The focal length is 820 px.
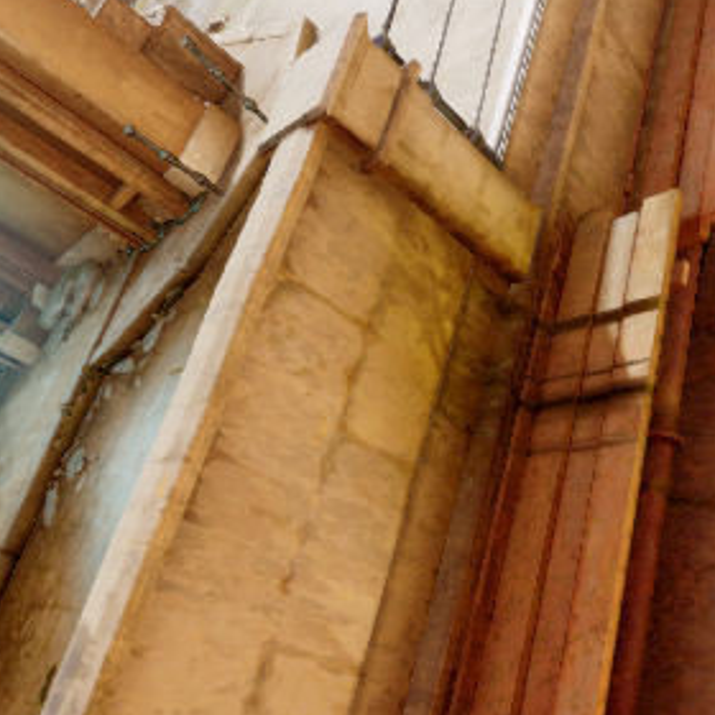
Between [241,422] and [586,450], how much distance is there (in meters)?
1.66

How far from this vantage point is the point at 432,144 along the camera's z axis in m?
4.19

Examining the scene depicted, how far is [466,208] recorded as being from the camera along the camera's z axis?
4.26 metres

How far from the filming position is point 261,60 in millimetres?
9272

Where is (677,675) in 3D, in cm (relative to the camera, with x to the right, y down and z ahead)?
(174, 172, 419)

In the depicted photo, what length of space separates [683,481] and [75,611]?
442cm

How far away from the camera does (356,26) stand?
3.94 m

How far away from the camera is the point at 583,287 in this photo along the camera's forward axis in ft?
14.5

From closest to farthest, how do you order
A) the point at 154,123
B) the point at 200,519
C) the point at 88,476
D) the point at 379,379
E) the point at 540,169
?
the point at 200,519
the point at 379,379
the point at 540,169
the point at 88,476
the point at 154,123

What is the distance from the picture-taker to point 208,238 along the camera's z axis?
7.72 m

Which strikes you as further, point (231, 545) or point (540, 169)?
point (540, 169)

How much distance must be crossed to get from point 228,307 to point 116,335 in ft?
16.7

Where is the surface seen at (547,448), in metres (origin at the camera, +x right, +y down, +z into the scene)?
(0.96, 0.46, 4.01)

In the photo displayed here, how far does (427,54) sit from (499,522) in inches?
151

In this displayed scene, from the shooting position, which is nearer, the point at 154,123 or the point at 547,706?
the point at 547,706

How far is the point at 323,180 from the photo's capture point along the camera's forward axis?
3822mm

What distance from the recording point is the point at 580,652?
328cm

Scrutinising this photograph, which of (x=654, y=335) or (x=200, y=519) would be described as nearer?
(x=200, y=519)

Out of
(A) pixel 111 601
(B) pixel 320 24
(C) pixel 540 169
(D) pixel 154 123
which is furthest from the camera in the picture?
(B) pixel 320 24

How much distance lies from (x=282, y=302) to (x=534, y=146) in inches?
85.9

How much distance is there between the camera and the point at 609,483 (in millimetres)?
3611

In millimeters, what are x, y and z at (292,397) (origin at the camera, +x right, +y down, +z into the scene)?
(-267, 179, 3490)

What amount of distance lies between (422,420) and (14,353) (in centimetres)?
781
